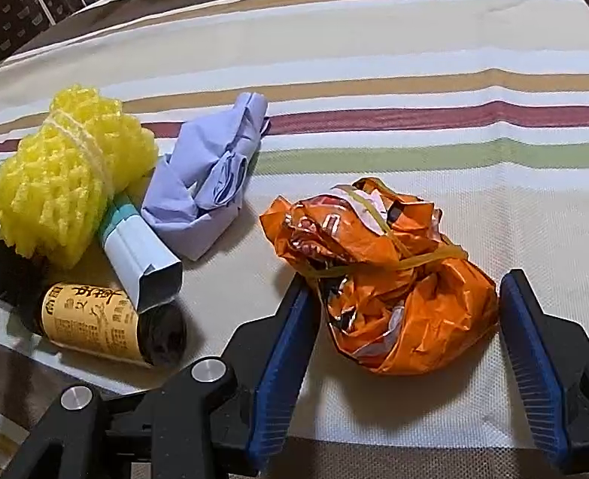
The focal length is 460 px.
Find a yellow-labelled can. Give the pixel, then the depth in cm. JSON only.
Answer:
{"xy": [101, 322], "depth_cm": 13.5}

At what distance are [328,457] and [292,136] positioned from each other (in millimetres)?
121

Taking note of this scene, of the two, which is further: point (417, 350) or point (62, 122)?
point (62, 122)

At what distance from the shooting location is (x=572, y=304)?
11.2 centimetres

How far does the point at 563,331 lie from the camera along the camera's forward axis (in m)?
0.083

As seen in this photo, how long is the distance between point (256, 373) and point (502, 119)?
128 millimetres

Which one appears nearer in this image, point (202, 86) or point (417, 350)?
point (417, 350)

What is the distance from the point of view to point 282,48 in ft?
0.735

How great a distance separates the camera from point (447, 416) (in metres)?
0.109

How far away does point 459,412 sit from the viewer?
0.109 meters

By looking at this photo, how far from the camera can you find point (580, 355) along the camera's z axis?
76 mm

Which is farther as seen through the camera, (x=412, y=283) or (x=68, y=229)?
(x=68, y=229)

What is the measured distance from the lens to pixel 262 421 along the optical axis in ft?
0.254

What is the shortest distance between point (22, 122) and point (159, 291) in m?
0.233

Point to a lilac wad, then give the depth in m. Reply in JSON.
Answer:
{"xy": [214, 179], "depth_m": 0.160}

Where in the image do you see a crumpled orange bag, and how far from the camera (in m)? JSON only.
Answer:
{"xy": [402, 307], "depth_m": 0.103}

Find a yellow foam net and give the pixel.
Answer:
[64,172]

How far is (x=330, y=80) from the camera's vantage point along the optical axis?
0.646 feet

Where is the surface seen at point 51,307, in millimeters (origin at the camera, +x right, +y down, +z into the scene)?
(-86, 26, 145)

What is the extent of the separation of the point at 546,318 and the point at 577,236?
5.0cm

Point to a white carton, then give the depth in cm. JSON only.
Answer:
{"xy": [139, 254], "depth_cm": 13.7}

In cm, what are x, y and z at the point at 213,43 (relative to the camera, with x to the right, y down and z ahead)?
(-5.1, -10.9, 24.8)
